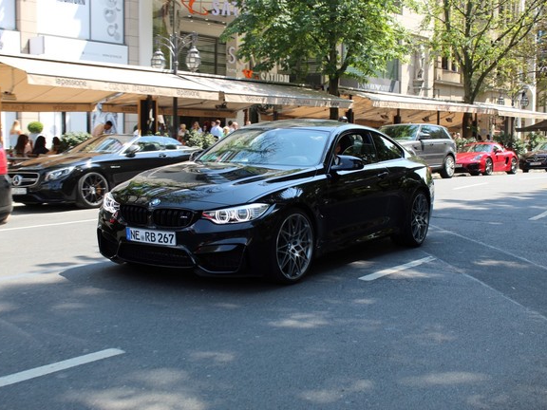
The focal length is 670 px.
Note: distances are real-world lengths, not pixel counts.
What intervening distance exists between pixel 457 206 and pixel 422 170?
5101mm

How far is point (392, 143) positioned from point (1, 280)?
16.1 feet

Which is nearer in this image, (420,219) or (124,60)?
(420,219)

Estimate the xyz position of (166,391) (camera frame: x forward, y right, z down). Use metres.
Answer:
(3.73, -0.59, 1.04)

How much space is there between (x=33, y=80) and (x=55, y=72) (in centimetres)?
83

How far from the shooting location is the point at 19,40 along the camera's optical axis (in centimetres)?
2200

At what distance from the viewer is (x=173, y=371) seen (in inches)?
159

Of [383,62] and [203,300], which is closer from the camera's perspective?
[203,300]

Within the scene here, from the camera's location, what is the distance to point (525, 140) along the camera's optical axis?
41446 mm

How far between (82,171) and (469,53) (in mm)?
27113

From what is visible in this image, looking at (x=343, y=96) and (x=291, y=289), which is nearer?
(x=291, y=289)

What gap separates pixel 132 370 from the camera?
402cm

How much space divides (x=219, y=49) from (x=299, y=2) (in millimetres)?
6497

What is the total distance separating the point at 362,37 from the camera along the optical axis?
25.2 m

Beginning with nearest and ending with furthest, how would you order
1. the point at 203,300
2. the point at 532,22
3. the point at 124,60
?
the point at 203,300, the point at 124,60, the point at 532,22

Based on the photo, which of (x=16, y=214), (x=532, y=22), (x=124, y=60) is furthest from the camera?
(x=532, y=22)

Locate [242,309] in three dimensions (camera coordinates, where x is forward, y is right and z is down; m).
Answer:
(5.43, -0.25, 0.85)

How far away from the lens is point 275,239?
19.5 feet

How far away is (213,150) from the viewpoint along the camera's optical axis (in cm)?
762

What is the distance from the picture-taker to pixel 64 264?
7085 millimetres

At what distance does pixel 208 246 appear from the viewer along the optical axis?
5.70 metres

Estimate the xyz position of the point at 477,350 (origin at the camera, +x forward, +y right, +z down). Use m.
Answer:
(4.63, 1.41, 1.01)

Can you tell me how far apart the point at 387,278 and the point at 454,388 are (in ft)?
9.46
